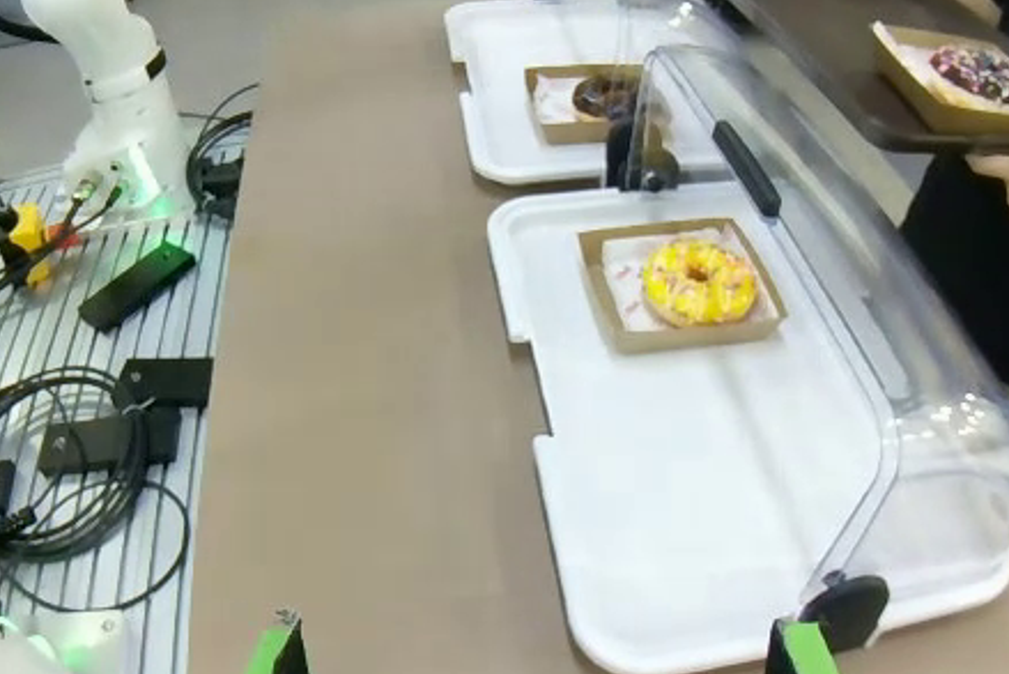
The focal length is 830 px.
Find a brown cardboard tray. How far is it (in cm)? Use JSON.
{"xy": [628, 341], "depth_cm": 63.3}
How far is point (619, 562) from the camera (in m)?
0.52
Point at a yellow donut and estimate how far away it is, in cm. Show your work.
Location: (699, 284)
Opposite edges: (644, 282), (755, 282)
Span in pixels = 755 - 644 = 111 px
True span ≈ 9.1 cm
Depth = focal length · true span / span in pixels = 830 · 9.1 / 111 = 68.0 cm
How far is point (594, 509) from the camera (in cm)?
54.2
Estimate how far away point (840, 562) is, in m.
0.41
